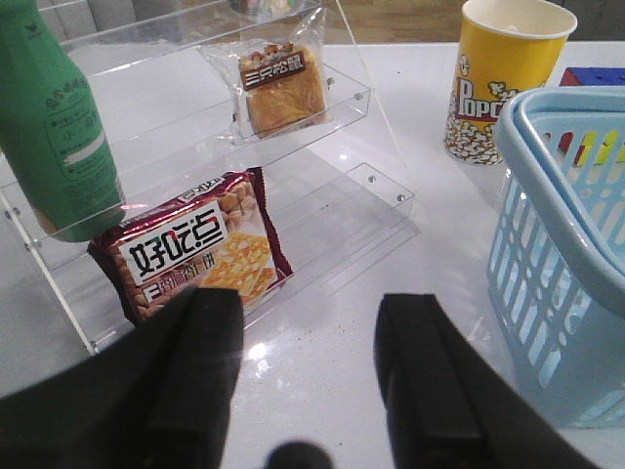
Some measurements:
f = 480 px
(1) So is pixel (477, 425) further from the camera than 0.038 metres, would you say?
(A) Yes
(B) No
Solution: A
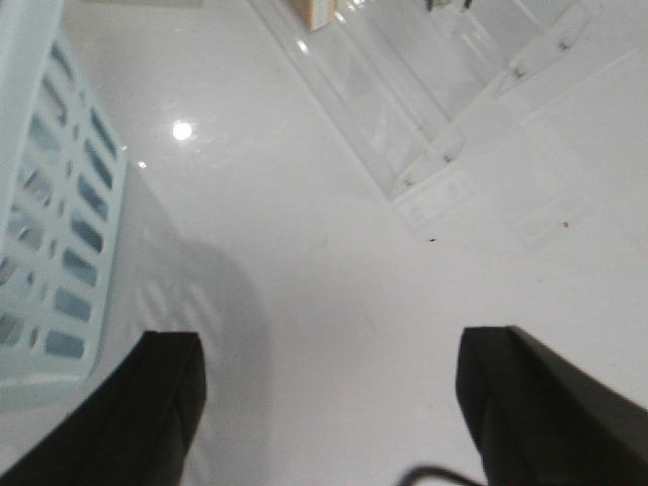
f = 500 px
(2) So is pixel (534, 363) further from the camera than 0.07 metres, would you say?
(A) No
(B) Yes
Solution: B
